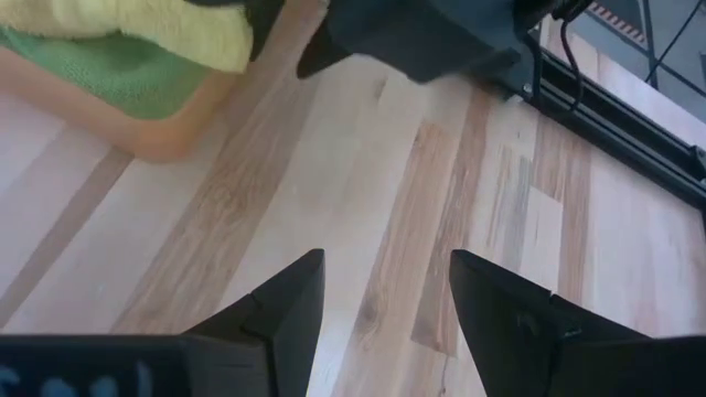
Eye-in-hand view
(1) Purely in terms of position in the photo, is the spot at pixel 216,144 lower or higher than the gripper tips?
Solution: higher
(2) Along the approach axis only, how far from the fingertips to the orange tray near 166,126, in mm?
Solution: 95 mm
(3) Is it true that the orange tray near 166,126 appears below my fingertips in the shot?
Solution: no
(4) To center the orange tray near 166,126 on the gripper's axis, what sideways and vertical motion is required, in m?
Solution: left: 0.111 m, then up: 0.026 m
